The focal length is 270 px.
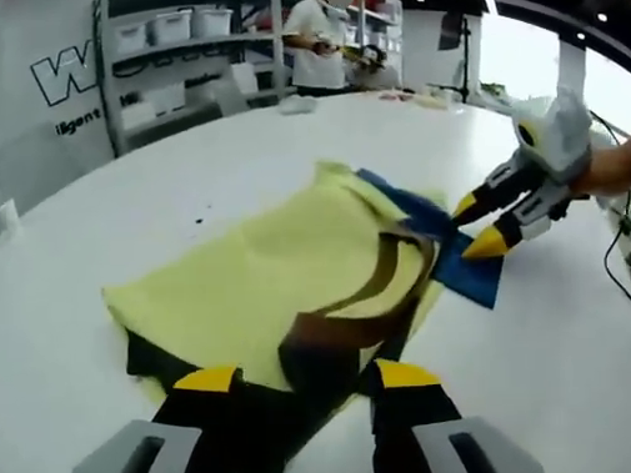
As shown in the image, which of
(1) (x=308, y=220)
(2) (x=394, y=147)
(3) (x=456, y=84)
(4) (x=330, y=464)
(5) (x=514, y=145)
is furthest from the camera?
(3) (x=456, y=84)

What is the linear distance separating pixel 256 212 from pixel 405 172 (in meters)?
0.247

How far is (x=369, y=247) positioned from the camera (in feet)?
0.791

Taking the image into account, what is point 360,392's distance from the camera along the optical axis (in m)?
0.142

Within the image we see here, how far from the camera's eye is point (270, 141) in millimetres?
562

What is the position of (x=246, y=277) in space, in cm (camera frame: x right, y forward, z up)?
(-5.4, 20.1, -3.2)

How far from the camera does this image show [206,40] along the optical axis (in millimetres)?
1450

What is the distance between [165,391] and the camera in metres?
0.129

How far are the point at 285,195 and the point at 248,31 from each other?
243.5cm

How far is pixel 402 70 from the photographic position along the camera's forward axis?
4.303 m

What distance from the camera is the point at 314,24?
1.149 metres

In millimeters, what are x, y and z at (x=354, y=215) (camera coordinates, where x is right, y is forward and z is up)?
(38, 258, 21)

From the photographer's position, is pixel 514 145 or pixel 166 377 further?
pixel 514 145

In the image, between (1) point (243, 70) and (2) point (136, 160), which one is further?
(1) point (243, 70)

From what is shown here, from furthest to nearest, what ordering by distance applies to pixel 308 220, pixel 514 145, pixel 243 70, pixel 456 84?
pixel 243 70
pixel 456 84
pixel 514 145
pixel 308 220

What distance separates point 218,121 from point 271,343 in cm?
87.8

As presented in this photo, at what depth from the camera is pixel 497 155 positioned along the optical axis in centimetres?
53.0

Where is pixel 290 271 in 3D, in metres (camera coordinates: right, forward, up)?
(-0.020, 0.216, -0.029)

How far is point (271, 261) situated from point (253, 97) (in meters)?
2.261

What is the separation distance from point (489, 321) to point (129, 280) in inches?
13.24

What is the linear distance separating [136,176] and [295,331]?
1.674 ft

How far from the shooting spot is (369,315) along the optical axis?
6.22 inches

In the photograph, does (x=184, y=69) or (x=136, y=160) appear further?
(x=184, y=69)
